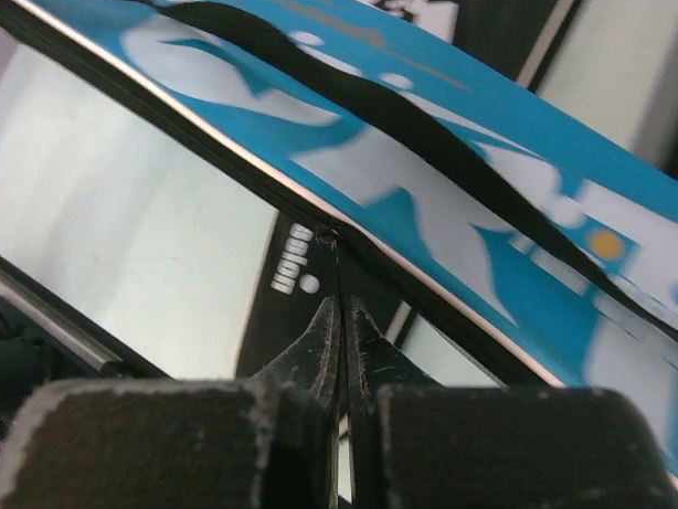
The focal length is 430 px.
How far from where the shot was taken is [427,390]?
3.4 centimetres

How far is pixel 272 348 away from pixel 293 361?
0.631ft

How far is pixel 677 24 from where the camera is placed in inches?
10.27

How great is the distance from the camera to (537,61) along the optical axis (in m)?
0.269

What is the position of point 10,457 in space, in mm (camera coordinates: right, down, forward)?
(-24, 15, 32)

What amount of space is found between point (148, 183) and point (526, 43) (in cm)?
31.8

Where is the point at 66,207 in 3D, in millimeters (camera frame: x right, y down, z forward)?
(-261, -46, 417)

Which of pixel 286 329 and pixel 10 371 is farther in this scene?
pixel 10 371

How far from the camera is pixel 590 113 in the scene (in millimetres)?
269

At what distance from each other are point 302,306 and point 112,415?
24.0 cm

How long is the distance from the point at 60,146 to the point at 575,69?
0.462m

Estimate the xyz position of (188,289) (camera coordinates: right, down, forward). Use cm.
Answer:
(-12.1, 2.8, 34.9)

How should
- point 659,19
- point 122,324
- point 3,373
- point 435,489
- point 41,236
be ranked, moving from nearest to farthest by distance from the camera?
point 435,489, point 659,19, point 3,373, point 122,324, point 41,236

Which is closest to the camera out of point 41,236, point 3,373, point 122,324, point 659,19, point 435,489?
point 435,489

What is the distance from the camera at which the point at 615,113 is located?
10.37 inches

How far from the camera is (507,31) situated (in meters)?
0.273

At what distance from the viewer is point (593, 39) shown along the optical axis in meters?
0.276

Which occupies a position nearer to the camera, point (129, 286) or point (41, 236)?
point (129, 286)

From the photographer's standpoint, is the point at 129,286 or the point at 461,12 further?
the point at 129,286

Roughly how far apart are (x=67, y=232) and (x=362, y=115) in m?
0.360

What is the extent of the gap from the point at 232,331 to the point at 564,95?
11.16 inches

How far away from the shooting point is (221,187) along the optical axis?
357 millimetres

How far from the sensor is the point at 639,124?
258 millimetres
